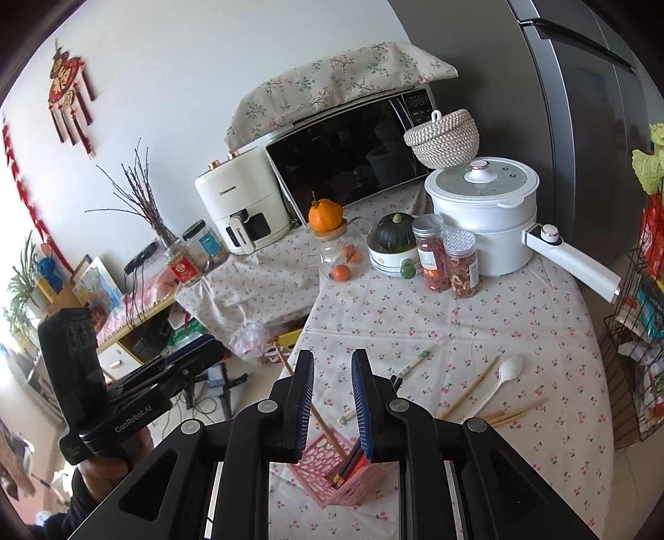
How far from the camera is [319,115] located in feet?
1.649

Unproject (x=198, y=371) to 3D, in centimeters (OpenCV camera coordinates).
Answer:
(-10.3, 6.0, 16.8)

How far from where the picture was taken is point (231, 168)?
0.599m

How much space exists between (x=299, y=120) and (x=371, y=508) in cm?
74.8

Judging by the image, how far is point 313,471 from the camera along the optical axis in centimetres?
27.7

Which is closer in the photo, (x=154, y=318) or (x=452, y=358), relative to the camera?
(x=452, y=358)

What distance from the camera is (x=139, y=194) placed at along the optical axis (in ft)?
2.373

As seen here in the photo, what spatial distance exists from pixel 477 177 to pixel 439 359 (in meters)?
0.332

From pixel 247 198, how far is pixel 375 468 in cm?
68.9

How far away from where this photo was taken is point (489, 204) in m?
0.329

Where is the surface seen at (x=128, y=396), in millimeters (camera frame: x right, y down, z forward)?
(-142, 72, 123)

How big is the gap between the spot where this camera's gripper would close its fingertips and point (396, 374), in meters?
0.302

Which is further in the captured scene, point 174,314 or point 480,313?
point 174,314

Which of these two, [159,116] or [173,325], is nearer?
[159,116]

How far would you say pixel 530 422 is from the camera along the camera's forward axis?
23.7cm

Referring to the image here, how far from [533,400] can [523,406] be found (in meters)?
0.019

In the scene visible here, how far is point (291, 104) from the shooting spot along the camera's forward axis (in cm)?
45.6

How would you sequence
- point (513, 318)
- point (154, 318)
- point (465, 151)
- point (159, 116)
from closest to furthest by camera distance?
point (513, 318) → point (465, 151) → point (159, 116) → point (154, 318)

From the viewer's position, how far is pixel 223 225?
2.298 ft

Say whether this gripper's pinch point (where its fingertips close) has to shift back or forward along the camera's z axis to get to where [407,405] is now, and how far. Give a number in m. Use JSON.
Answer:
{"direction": "back", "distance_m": 0.048}

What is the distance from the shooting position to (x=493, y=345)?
35.2cm

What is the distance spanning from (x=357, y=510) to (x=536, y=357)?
34.5 cm

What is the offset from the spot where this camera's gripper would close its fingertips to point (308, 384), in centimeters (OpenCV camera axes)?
(-1.2, 0.2, -2.6)

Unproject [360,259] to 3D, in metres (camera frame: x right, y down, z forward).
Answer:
(0.065, -0.083, 0.645)

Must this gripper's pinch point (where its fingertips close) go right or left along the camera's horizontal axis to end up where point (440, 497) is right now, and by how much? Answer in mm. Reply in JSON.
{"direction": "right", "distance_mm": 25}

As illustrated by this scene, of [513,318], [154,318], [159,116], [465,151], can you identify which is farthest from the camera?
[154,318]
